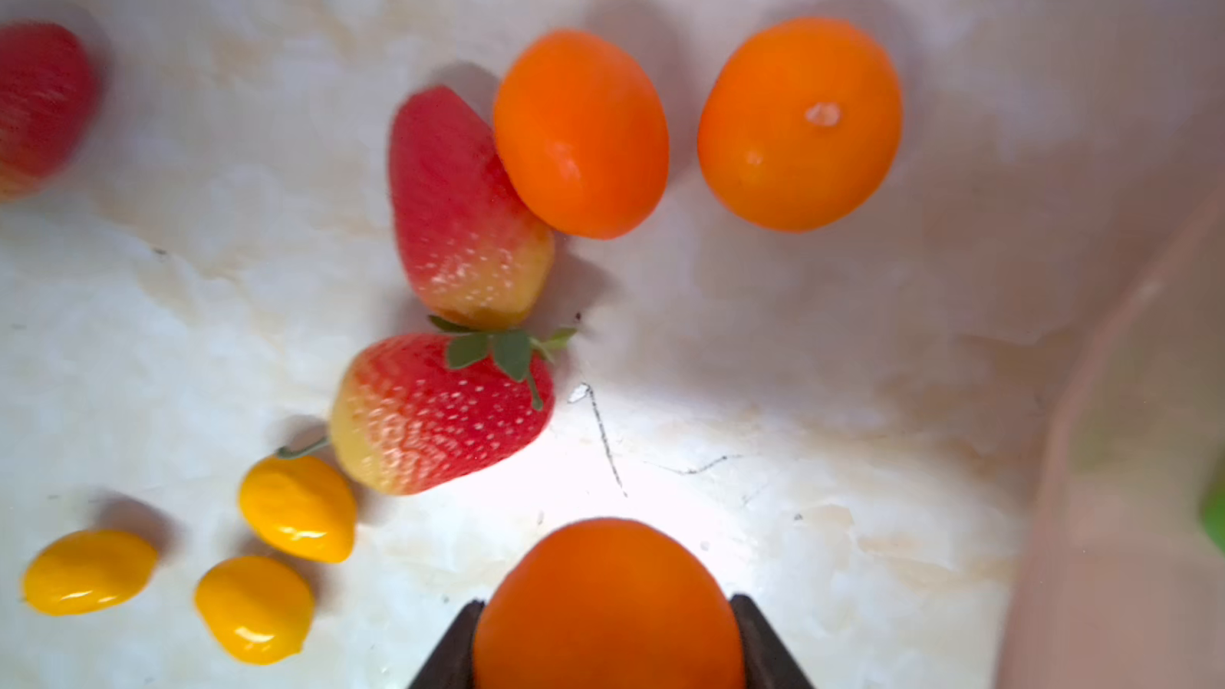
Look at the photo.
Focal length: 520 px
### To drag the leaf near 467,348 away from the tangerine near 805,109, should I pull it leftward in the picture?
yes

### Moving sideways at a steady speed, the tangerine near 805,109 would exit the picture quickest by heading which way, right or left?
right

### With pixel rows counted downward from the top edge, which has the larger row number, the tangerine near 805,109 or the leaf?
the leaf

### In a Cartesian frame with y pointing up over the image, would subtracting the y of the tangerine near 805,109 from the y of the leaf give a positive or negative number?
negative

